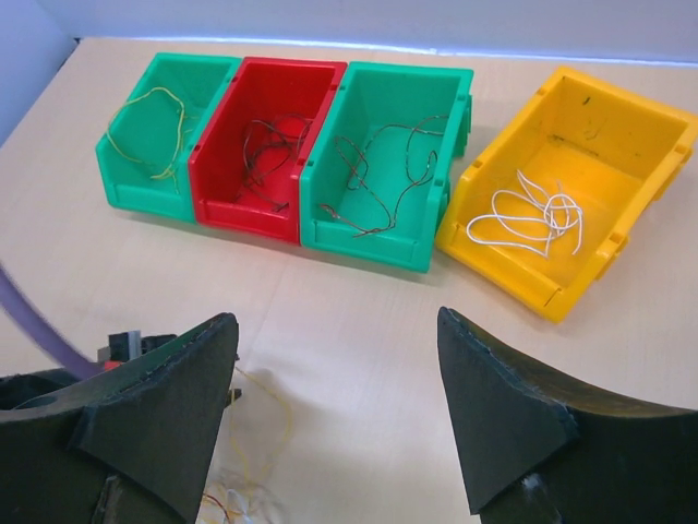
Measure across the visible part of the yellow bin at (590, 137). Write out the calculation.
True span ≈ 18.2 cm
Edge pixels: (492, 280), (629, 92)
Apparent span = √((629 - 492)² + (280 - 92)²) = 233 px
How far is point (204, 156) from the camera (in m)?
0.418
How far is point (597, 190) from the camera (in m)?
0.385
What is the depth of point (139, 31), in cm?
65.9
